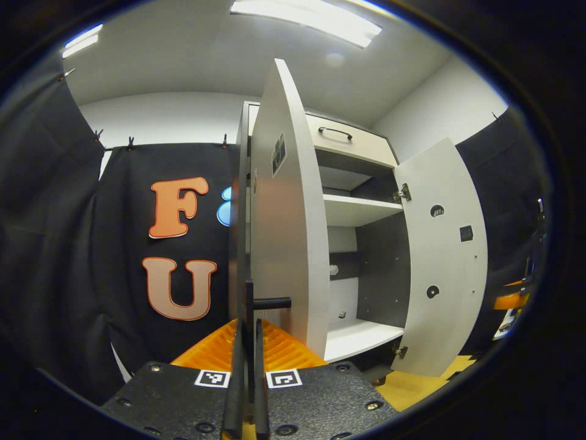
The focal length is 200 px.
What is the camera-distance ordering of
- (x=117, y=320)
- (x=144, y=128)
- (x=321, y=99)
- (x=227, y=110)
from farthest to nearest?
(x=321, y=99) > (x=227, y=110) > (x=144, y=128) > (x=117, y=320)

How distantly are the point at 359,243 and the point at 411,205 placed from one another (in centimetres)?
13.2

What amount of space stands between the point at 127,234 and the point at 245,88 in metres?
0.68

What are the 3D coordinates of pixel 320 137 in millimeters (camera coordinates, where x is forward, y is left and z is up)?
(206, -36, 106)

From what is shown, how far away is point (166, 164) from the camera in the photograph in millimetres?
298

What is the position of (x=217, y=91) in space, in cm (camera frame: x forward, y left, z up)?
(54.7, 24.9, 55.9)

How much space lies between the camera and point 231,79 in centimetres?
49.8

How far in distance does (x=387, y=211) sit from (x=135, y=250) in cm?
39.0

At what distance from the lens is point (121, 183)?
0.25 meters

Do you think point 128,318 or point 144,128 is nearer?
point 128,318

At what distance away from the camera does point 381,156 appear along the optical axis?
0.781ft

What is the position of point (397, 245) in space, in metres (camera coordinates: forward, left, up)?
(0.248, -0.150, -0.039)

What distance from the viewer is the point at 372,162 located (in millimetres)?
231

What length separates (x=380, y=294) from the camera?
10.47 inches

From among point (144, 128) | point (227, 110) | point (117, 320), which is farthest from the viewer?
point (227, 110)

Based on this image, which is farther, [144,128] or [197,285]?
[144,128]

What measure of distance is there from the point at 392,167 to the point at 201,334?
427mm

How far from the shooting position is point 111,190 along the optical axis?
0.756 ft

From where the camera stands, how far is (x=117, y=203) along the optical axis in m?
0.23

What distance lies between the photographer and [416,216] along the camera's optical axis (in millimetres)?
215

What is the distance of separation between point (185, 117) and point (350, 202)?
22.45 inches

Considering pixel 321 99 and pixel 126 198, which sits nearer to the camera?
pixel 126 198

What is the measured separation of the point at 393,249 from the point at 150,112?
0.76 metres
